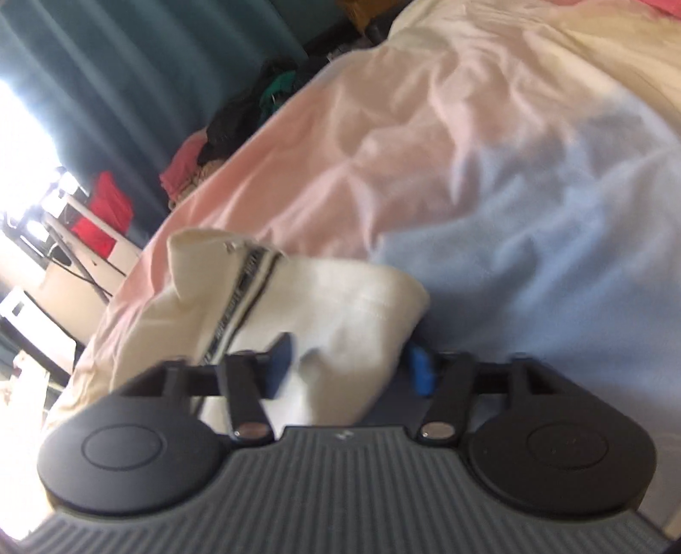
Prompt: closer to camera: the surface at (426,227) or the surface at (102,139)?
Response: surface at (426,227)

Prompt: In the actual world, the bed at (469,139) is how far from the surface at (298,186) in inches? Leave out the unit.
Response: 6.1

Prompt: How far are the surface at (426,227) and the surface at (232,138) from each other in inches? Leave out the unit.
Response: 36.5

Prompt: Distance of the surface at (87,390) from the lens in inches? Leave out the unit.
Response: 13.1

